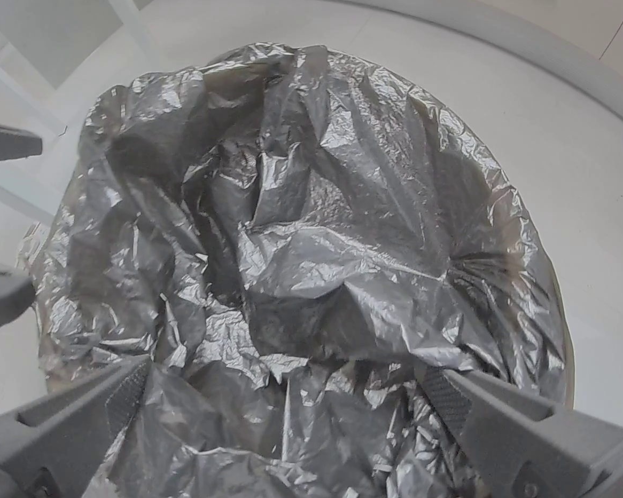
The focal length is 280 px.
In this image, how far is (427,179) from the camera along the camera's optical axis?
117 millimetres

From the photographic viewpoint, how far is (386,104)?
0.12 meters

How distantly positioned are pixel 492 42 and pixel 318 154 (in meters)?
0.66

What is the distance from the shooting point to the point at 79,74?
1.830 ft

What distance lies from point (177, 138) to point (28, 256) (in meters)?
0.54

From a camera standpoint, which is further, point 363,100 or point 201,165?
point 201,165

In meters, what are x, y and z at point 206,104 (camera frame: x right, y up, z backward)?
(-0.049, 0.068, -0.114)

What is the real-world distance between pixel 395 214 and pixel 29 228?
26.36 inches

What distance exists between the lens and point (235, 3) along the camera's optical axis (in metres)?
0.57

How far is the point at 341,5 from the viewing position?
0.53 m

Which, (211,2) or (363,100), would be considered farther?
(211,2)

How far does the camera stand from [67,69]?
54.4 cm

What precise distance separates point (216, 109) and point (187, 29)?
0.73 m

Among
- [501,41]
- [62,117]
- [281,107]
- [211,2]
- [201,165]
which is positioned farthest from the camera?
[211,2]

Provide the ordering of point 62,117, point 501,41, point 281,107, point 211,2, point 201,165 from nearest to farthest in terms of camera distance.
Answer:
point 281,107, point 201,165, point 501,41, point 62,117, point 211,2

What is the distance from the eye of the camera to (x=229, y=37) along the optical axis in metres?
0.52

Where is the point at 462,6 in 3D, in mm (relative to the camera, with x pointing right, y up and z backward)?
(326, 477, -407)

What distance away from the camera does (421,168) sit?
11.8cm

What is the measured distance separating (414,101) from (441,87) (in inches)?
17.04

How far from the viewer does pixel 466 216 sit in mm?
109

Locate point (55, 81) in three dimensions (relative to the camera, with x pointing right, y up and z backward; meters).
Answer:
(-0.775, 0.500, -0.534)

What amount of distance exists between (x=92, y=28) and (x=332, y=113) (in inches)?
39.40

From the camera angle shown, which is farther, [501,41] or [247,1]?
[247,1]
